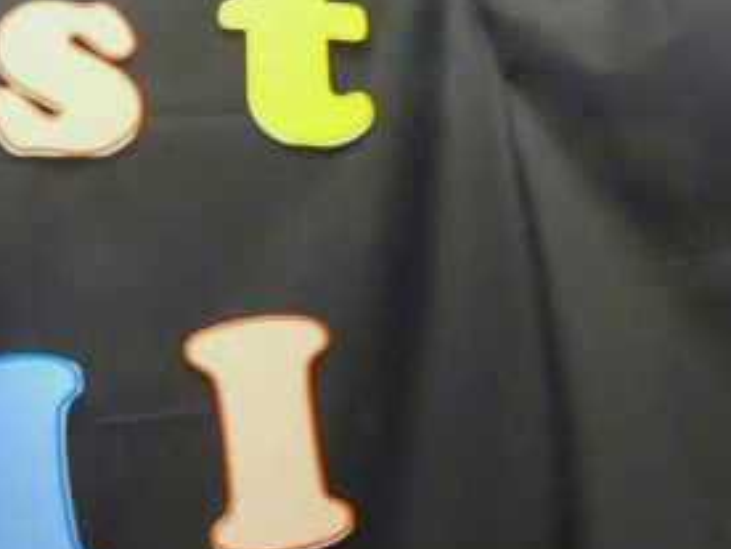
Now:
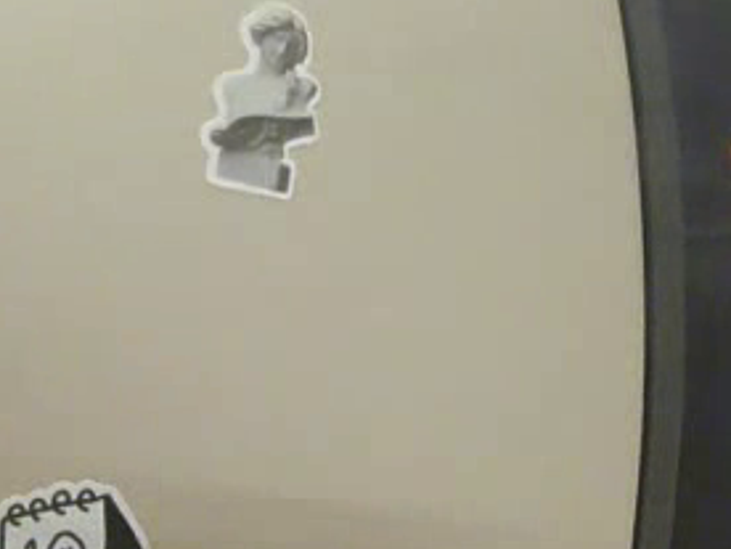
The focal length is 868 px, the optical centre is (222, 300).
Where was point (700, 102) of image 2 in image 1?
[146, 309]
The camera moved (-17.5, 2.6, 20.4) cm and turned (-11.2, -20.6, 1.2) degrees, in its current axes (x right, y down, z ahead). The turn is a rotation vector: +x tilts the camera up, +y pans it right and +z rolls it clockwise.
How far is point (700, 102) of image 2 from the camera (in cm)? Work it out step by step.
Same point in image 1: (146, 309)
Lens distortion: too large to triangulate
Depth by eye ~ 66.5 cm
